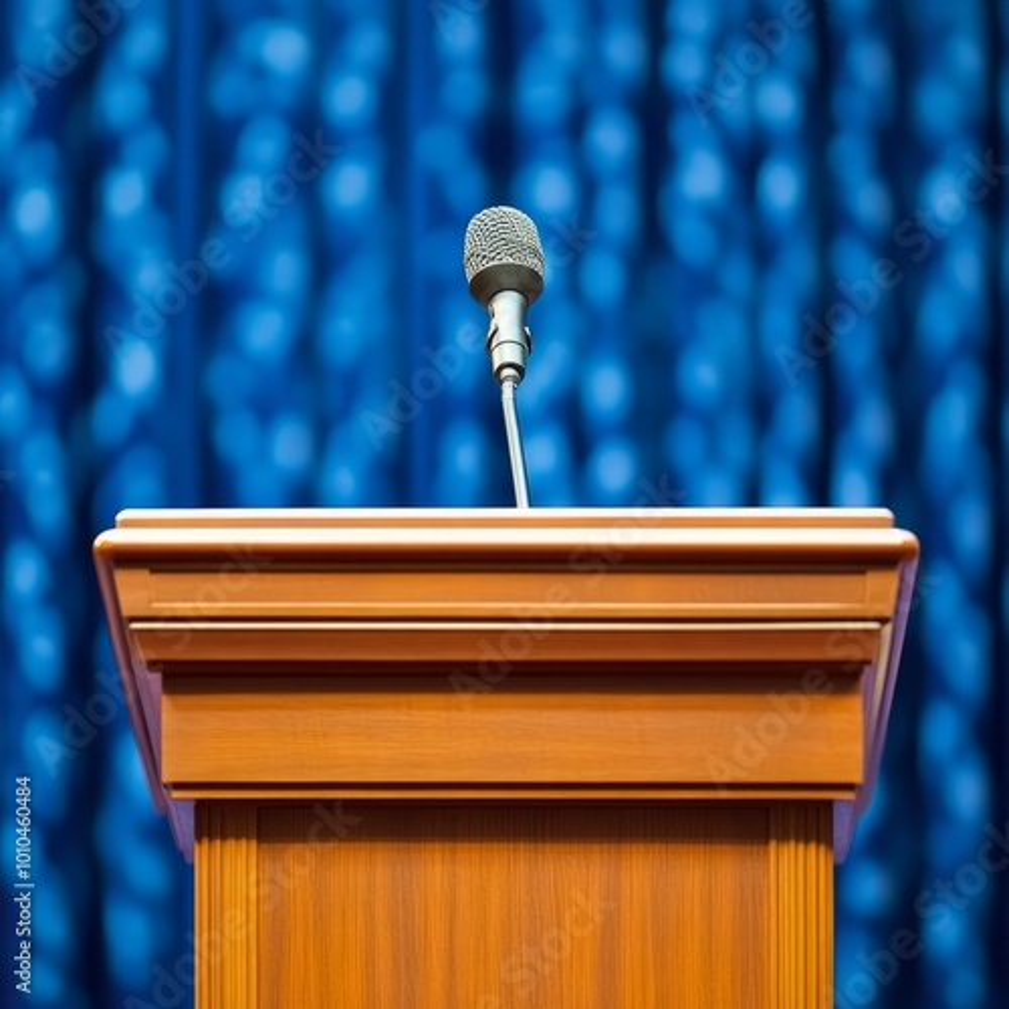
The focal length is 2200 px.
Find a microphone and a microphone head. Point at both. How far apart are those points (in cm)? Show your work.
Microphone: at (507, 303), depth ≈ 177.4 cm
Microphone head: at (503, 255), depth ≈ 181.4 cm
Difference across the image ≈ 4.4 cm
Depth difference = 181.4 − 177.4 = 4.0 cm
Total distance = √(difference across the image² + depth difference²) = √(4.4² + 4.0²) = 5.9 cm
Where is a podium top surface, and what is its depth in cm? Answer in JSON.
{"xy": [513, 537], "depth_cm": 137.6}
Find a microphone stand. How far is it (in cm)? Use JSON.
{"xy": [513, 438], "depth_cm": 166.5}
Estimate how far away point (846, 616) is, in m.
1.380
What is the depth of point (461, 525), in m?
1.397
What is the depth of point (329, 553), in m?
1.389
